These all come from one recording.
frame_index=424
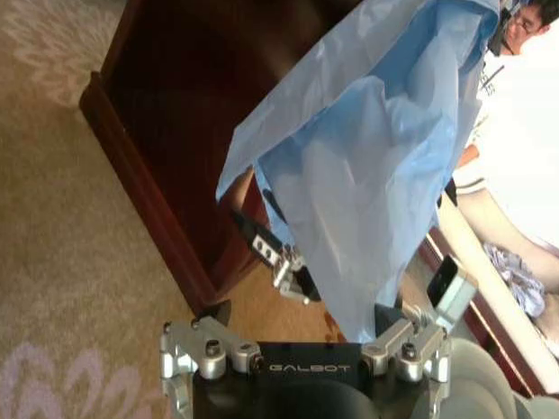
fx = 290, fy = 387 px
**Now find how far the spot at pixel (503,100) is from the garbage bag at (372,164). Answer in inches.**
Looks like 101.2 inches.

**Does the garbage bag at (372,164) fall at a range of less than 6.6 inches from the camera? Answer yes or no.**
no

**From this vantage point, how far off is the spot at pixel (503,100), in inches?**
Close to 85.5 inches.

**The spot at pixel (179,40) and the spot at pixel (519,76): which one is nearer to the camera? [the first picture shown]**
The spot at pixel (179,40), by the look of it.

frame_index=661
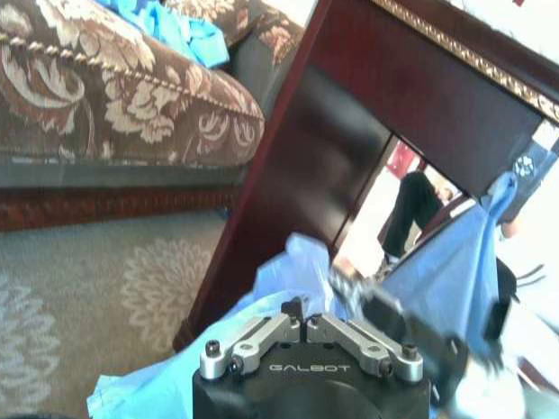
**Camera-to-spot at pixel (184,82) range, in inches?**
Roughly 32.6 inches.

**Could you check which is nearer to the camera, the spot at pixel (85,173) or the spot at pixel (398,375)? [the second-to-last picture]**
Closer: the spot at pixel (398,375)

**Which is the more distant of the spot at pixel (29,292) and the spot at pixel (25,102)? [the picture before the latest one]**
The farther one is the spot at pixel (25,102).

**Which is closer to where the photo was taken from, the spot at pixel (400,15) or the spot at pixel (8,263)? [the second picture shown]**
The spot at pixel (400,15), I think.

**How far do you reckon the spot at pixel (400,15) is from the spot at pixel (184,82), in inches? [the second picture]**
About 22.5 inches apart.

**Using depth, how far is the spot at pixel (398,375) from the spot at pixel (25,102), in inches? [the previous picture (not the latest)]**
My estimate is 28.5 inches.

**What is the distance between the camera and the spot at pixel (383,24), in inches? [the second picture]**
The spot at pixel (383,24) sits about 21.2 inches away.

